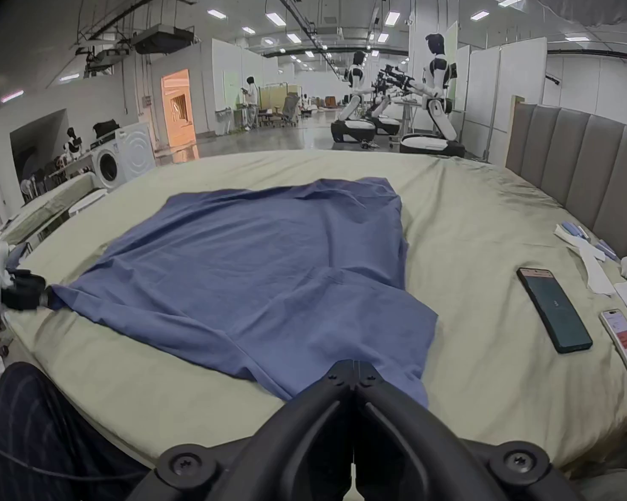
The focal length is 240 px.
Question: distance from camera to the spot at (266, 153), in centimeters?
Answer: 109cm

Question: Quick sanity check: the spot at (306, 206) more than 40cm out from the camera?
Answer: yes

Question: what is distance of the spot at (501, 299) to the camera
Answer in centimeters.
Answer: 25cm

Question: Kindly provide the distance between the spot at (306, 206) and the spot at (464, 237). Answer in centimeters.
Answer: 32cm

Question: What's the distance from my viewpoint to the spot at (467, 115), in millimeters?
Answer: 3101mm

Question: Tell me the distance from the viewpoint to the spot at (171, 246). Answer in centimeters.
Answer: 42cm

